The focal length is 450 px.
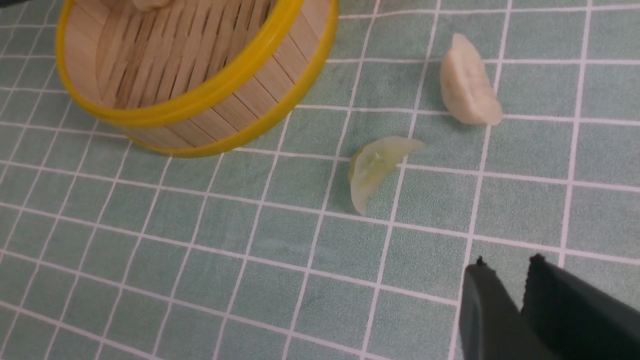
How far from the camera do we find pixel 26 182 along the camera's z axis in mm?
421

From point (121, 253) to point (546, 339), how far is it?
1.084ft

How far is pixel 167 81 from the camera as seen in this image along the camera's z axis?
14.14 inches

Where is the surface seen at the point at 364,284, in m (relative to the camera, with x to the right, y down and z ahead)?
(0.021, 0.059, 0.279)

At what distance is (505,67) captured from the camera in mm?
298

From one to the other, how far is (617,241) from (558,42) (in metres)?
0.131

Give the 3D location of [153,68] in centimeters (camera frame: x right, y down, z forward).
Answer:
(-14.3, -9.7, 37.0)

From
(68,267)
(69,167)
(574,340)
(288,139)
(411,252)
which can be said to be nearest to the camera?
(574,340)

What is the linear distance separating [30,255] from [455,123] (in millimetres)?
361

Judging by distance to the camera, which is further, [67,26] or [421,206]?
[67,26]

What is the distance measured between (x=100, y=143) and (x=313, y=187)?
0.215 meters

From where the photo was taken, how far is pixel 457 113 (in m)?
0.284

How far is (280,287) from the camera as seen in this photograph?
0.975ft

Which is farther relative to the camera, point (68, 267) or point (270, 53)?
point (68, 267)

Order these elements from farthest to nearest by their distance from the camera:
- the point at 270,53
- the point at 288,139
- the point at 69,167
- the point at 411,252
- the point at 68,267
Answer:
the point at 69,167, the point at 68,267, the point at 288,139, the point at 270,53, the point at 411,252

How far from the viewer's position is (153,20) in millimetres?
394

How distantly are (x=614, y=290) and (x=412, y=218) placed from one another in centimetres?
11.2

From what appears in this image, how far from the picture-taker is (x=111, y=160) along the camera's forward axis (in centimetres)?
39.3

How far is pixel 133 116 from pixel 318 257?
0.515 feet

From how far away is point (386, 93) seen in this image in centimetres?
32.1

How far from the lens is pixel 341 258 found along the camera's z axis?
0.951 feet

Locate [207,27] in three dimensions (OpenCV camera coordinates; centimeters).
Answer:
(-9.8, -13.0, 36.8)

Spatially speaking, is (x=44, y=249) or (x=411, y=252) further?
(x=44, y=249)
